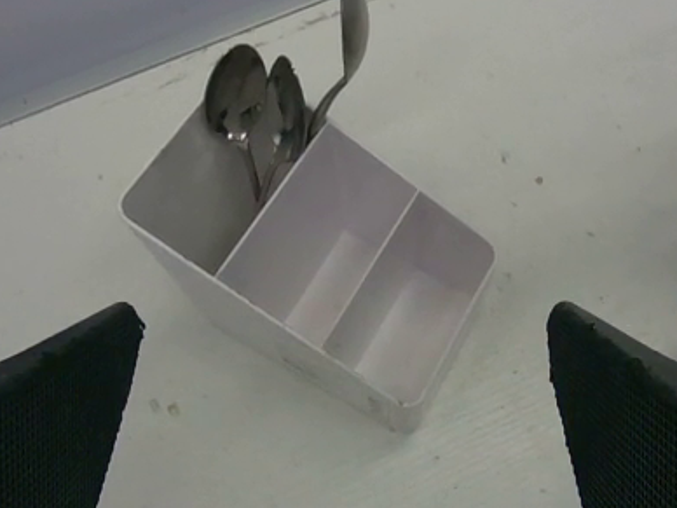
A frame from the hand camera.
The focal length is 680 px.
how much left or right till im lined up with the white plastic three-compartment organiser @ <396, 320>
Measured sideways from the fingers, the position of the white plastic three-compartment organiser @ <396, 320> is 24 millimeters right.
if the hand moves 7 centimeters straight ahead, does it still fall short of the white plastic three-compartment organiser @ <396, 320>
yes
